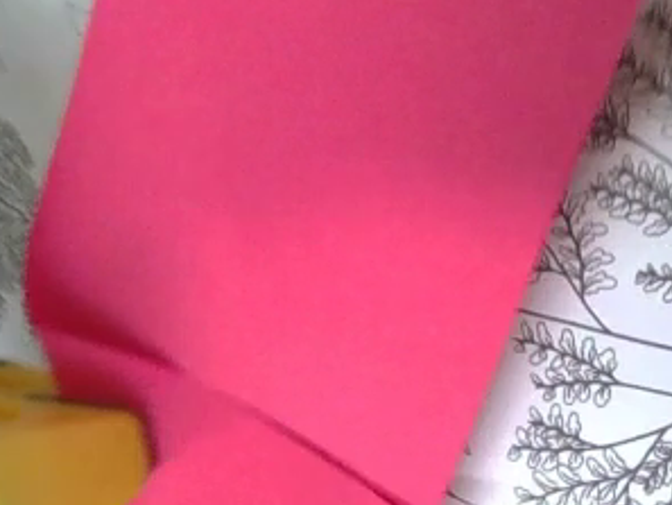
The camera sees pixel 591,3 at a depth of 13.4 centimetres.
Between pixel 602,395 and pixel 93,71, the one that lies farther from the camera is pixel 93,71.
Measured from the camera, pixel 240,26 is 16.0 centimetres away.
